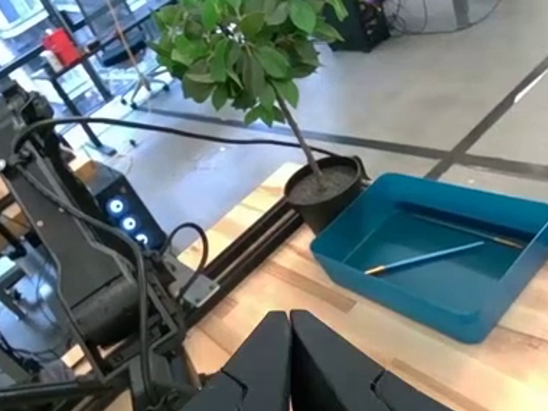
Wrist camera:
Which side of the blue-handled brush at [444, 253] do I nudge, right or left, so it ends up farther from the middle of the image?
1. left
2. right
1
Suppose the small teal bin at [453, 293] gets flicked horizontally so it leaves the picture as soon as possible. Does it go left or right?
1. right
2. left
1
